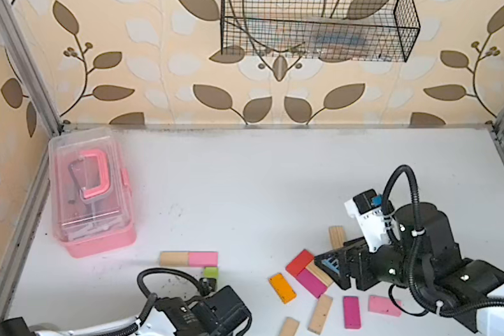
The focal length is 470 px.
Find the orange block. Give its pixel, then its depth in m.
(286, 294), 0.932 m
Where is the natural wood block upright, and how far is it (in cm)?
(322, 306), 91.7 cm
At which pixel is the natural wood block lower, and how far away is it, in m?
(288, 328), 0.890 m
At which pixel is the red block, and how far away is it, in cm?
(295, 266), 96.8 cm
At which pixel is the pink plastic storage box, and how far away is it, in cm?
(91, 186), 96.0 cm
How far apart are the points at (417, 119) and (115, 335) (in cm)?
99.7
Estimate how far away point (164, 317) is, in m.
0.606
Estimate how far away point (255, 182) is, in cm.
88.6
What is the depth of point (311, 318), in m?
0.904
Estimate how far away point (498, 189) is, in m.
1.109
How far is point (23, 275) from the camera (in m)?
0.978
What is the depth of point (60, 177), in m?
1.011
